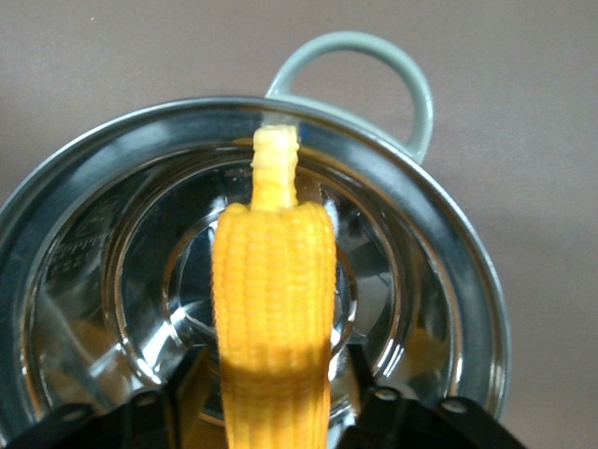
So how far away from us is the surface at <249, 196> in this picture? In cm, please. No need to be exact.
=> Roughly 22cm
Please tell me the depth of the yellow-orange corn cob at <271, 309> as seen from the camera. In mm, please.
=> Roughly 140mm
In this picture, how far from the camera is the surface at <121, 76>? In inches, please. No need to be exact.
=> Roughly 10in
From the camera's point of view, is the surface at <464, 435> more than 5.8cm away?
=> Yes
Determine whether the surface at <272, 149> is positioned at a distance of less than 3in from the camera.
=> No
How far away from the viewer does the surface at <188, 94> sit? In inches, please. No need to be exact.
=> Roughly 11in
